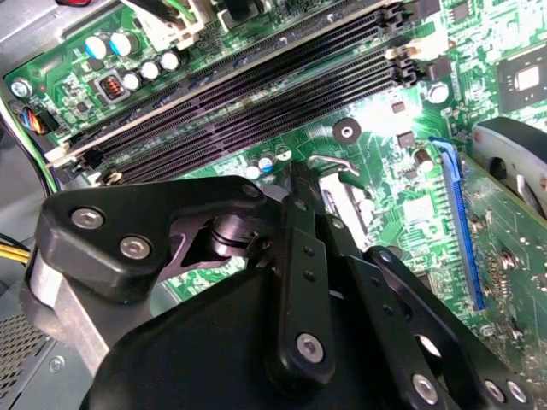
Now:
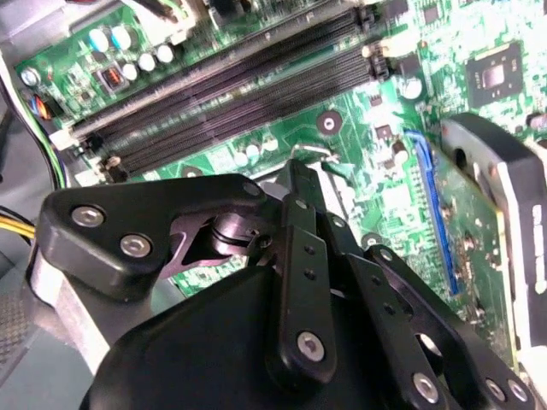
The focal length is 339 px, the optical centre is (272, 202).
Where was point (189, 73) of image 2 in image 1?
[195, 81]
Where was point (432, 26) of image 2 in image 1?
[461, 25]
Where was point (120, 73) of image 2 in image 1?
[119, 82]
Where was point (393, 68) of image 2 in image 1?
[421, 72]
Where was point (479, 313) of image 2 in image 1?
[515, 334]
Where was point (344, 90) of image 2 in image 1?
[363, 96]
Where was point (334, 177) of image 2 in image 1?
[352, 189]
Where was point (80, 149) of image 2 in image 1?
[78, 165]
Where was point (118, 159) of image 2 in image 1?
[119, 174]
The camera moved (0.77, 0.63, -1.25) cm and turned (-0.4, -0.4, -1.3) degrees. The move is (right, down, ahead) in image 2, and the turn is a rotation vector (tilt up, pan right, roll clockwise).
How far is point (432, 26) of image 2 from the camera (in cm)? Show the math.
Same point in image 1: (461, 25)
Lens distortion: small
Without the rotation = (461, 25) rotated by (0.4, 0.4, 1.3) degrees = (469, 26)
Parallax in x = 469 − 432 = 37 px
Pixels from centre = 469 − 272 = 197 px
Depth = (focal length × move right − pixels from centre × move ahead) / parallax = (339 × 0.77 − 197 × (-1.25)) / 37 = (261.03 − (-246.25)) / 37 = 507.28 / 37 = 13.7 cm
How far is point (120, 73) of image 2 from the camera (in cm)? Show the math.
Same point in image 1: (119, 82)
Lens distortion: small
Without the rotation = (119, 82) rotated by (0.4, 0.4, 1.3) degrees = (124, 76)
Parallax in x = 124 − 120 = 4 px, too small to triangulate
Depth by eye ≈ 14.6 cm
